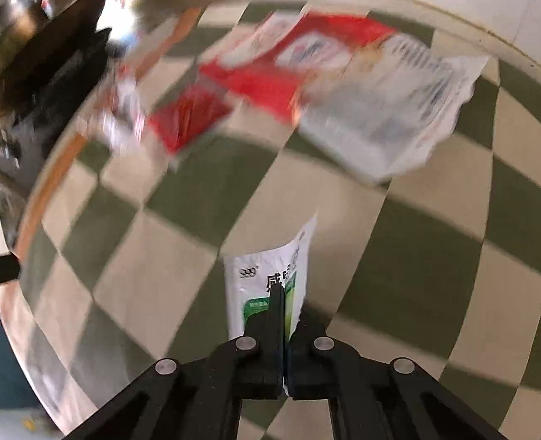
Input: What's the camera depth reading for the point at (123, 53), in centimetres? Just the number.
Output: 29.6
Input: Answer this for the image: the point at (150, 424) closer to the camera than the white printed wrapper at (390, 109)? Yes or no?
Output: yes
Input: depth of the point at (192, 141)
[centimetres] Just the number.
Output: 19.5
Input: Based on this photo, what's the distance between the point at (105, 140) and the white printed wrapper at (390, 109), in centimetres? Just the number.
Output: 26.9
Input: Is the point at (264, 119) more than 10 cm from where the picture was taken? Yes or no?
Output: yes
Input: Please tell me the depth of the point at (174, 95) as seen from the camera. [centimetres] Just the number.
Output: 22.4
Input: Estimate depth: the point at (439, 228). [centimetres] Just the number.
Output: 13.5
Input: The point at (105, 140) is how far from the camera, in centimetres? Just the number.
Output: 22.1
